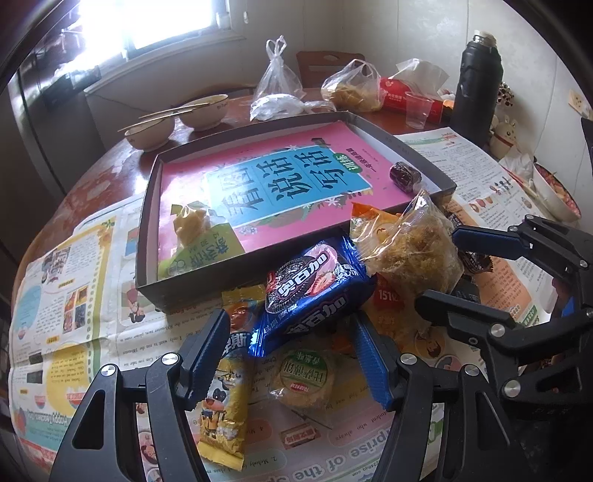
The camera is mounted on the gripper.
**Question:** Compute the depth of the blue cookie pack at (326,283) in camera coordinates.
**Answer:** approximately 4.4 inches

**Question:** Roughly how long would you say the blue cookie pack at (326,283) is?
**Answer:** approximately 2.6 inches

